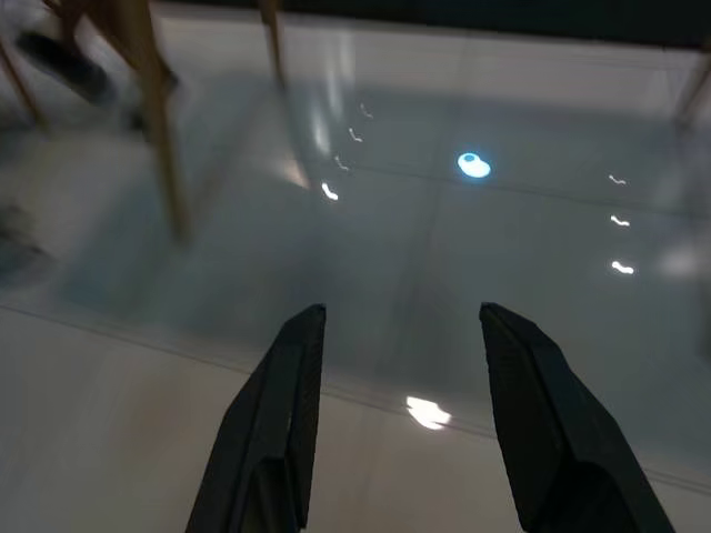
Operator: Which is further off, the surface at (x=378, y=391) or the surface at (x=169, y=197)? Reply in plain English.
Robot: That's the surface at (x=169, y=197).
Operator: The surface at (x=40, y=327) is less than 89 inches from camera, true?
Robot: yep
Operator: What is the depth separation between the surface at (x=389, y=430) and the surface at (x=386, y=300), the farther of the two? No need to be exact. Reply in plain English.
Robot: By about 5 inches.
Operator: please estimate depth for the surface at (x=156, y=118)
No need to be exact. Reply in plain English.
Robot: About 34 inches.
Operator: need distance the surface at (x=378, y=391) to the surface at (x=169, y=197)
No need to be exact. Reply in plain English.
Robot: About 24 inches apart.
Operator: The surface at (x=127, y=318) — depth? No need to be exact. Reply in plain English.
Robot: It's 35 inches away.
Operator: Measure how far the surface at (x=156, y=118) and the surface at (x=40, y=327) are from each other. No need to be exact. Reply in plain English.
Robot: About 19 inches apart.
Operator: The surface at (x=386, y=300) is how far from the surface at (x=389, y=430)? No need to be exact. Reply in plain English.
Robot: Estimated: 9 inches.
